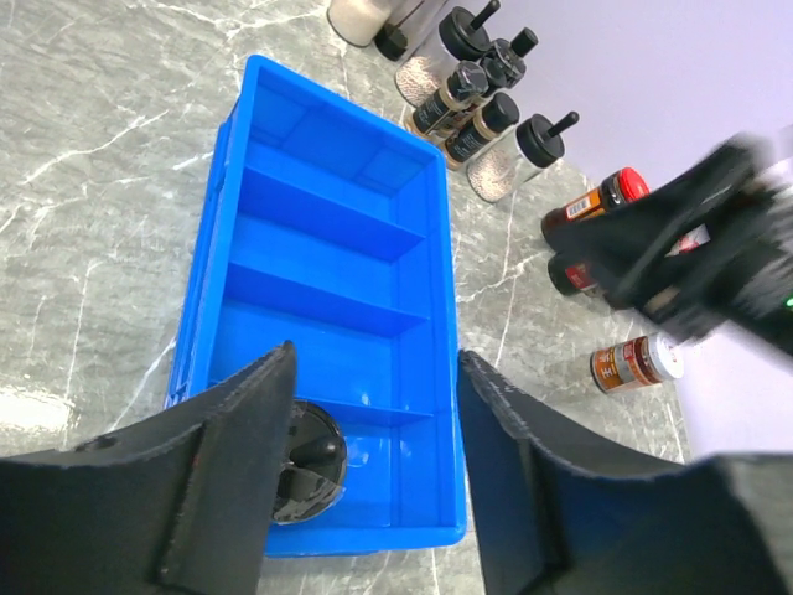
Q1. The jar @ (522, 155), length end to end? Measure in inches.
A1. around 5.9 in

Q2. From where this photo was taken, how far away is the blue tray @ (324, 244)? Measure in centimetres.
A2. 45.1 cm from the camera.

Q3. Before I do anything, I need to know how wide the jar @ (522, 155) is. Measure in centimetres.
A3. Approximately 5.9 cm.

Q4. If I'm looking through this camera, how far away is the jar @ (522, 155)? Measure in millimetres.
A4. Roughly 582 mm.

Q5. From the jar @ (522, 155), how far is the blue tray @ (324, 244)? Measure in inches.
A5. I'd say 11.1 in.

